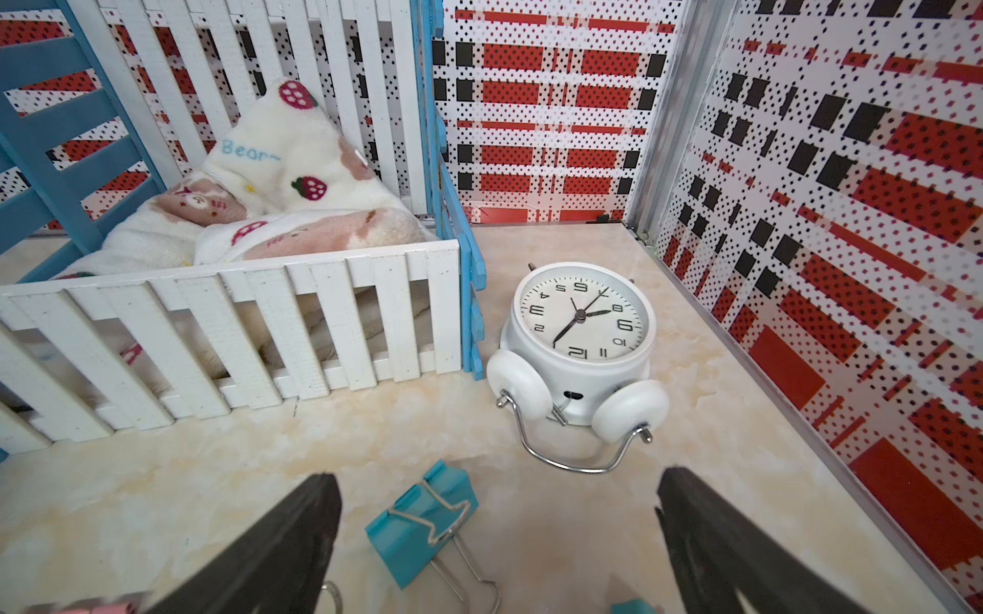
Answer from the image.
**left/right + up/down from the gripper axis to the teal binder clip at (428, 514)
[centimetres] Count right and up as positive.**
[-3.4, -7.7]

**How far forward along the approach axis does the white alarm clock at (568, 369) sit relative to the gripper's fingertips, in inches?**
4.4

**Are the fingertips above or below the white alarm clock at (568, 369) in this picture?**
below

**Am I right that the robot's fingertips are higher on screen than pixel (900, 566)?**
yes

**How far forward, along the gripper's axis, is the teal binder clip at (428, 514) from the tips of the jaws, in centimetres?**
4.6

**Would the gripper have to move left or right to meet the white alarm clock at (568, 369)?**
right

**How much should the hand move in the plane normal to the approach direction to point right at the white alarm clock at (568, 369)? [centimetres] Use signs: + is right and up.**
[4.5, -4.3]

